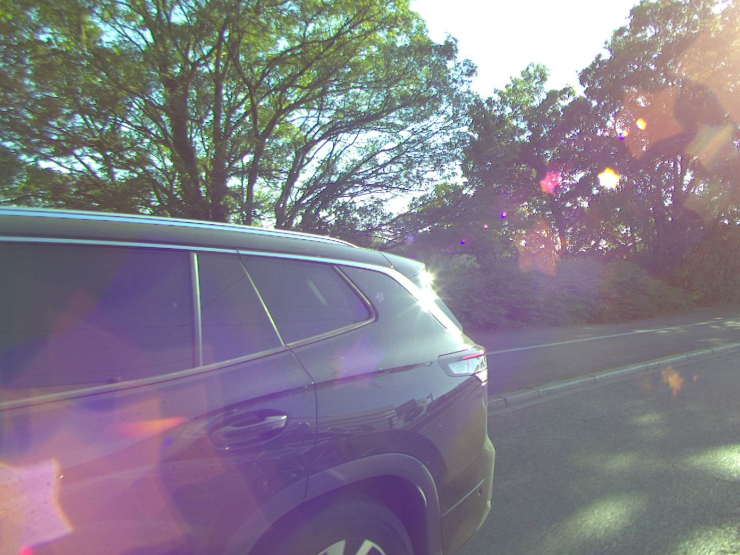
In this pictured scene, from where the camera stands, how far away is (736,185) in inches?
647

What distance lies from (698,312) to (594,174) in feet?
20.8

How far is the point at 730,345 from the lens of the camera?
9.77m

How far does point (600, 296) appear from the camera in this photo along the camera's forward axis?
556 inches

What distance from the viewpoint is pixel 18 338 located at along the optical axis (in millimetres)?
2560

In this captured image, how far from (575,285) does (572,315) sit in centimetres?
75

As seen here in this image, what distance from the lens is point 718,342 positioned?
9780mm

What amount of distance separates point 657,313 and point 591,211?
4.62 metres

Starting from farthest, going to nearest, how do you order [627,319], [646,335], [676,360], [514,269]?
[627,319] → [514,269] → [646,335] → [676,360]

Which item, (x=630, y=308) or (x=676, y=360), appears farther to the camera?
(x=630, y=308)

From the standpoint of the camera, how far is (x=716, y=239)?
19336mm

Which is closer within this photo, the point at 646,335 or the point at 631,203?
the point at 646,335

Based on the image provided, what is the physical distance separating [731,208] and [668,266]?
6.62 m

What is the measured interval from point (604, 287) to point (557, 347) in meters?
5.77

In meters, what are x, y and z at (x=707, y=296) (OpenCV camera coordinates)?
(13.74, 0.77, 20.38)

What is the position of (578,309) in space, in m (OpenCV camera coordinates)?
(5.61, 0.83, 13.73)

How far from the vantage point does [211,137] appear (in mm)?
10125

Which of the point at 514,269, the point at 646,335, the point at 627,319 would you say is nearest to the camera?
the point at 646,335

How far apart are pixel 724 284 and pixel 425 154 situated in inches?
614

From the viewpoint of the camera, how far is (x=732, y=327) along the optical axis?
40.4 feet

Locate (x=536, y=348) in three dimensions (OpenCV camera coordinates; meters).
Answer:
(2.91, 1.18, 8.97)

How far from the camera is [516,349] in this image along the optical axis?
29.0 ft

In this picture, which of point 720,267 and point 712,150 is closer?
point 712,150
